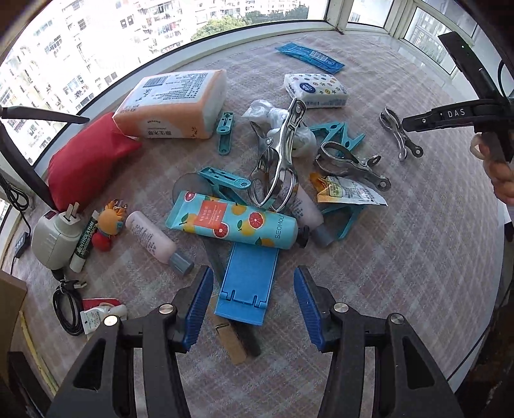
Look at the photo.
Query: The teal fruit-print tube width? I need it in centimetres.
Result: Approx. 2.8 cm.
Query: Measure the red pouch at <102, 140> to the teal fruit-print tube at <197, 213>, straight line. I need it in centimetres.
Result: Approx. 14.3 cm.
